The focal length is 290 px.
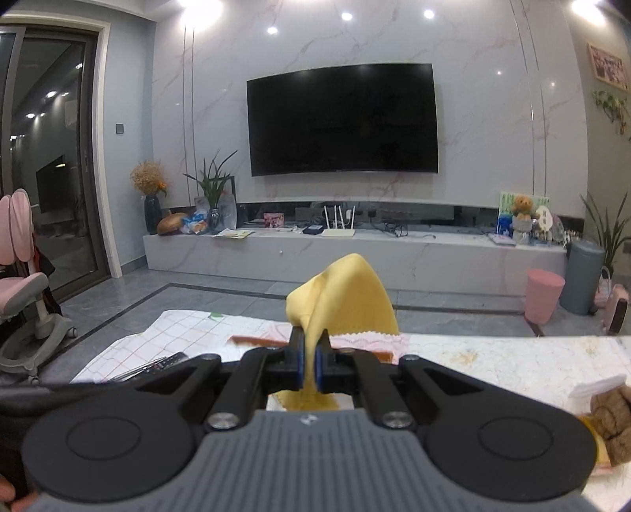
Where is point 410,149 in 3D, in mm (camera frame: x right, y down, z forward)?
(576, -679, 1582)

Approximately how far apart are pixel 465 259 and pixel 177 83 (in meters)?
2.514

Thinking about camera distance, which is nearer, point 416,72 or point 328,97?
point 416,72

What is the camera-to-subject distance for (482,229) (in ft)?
5.584

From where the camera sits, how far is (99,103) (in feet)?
5.373

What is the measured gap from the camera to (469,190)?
5.366 ft

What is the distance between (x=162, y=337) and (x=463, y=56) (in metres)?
2.102

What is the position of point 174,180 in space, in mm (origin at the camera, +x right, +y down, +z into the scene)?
(-1164, -716, 2226)

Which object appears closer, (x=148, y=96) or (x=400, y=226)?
(x=400, y=226)

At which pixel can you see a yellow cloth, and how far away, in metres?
(343,292), 0.134 metres

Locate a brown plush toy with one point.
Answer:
(611, 418)

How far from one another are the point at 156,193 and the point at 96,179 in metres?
0.563

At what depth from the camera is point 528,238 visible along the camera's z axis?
146.8cm

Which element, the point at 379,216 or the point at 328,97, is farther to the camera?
the point at 379,216

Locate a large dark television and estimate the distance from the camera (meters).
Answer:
(342,120), 1.633 meters

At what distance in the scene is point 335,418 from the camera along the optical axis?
0.187ft

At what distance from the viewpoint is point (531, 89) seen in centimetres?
125.0

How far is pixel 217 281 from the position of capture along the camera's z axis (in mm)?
2006

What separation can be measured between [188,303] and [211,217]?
2.196 ft

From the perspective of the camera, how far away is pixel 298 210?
202.2 cm
